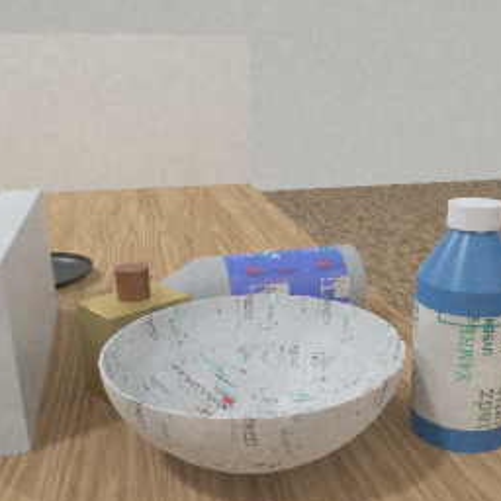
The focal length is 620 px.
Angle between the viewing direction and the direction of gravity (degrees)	75
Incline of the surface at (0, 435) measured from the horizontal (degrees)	90
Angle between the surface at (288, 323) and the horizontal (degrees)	65
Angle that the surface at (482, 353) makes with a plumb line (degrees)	0
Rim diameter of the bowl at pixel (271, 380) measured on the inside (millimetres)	167
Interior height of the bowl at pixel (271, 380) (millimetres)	59
